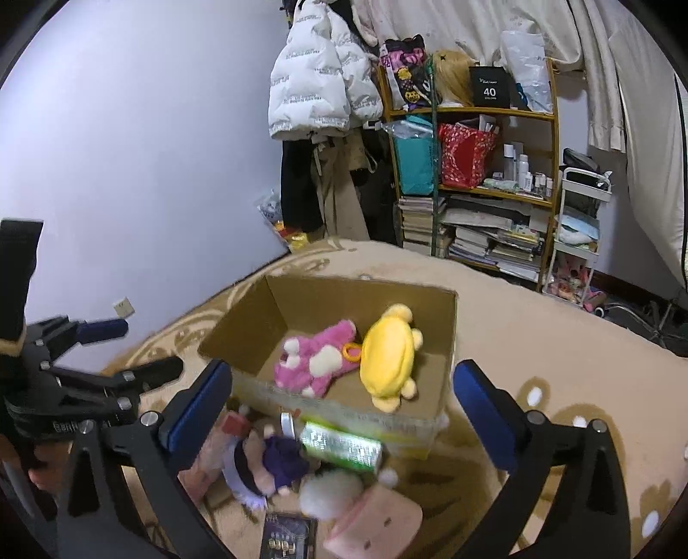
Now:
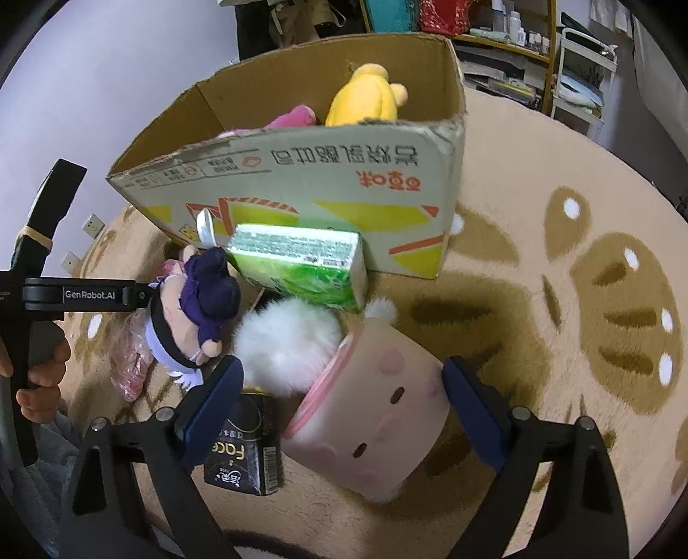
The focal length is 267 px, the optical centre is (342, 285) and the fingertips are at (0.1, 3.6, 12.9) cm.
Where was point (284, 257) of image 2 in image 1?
[337, 452]
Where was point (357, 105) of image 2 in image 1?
[388, 354]
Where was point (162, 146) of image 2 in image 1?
[237, 331]
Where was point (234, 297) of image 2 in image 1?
[304, 468]
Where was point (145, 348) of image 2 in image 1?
[215, 472]
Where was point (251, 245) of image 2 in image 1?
[316, 440]
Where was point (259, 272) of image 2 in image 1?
[320, 456]
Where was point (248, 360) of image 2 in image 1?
[308, 500]
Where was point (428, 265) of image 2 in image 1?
[420, 455]
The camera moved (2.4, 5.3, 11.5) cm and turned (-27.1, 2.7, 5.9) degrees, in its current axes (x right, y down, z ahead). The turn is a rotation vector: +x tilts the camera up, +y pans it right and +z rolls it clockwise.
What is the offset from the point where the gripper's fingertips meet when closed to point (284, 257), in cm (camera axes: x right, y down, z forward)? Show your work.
Match in image 1: (337, 452)
Lens distortion: too large to triangulate
Estimated depth ≈ 13.0 cm
Right of the camera = (x - centre x) × depth / focal length = (284 - 342) × 13.0 / 267 = -2.8 cm
Down from the camera = (y - centre y) × depth / focal length = (257 - 285) × 13.0 / 267 = -1.4 cm
From the fingertips = (right, down, depth) - fingertips = (-2.8, -1.4, 13.0) - (0.1, 3.6, 12.9) = (-2.9, -5.0, 0.1) cm
Is that point where the fingertips would close? no
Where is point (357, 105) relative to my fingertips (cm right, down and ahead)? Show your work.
Match in image 1: (388, 354)
Lens distortion: too large to triangulate
Estimated depth ≈ 15.3 cm
Right of the camera ≈ 1.0 cm
Down from the camera ≈ -12.4 cm
From the fingertips = (right, down, depth) - fingertips = (1.0, -12.4, 15.3) - (0.1, 3.6, 12.9) = (0.9, -16.0, 2.4) cm
Is that point where the fingertips would close? no
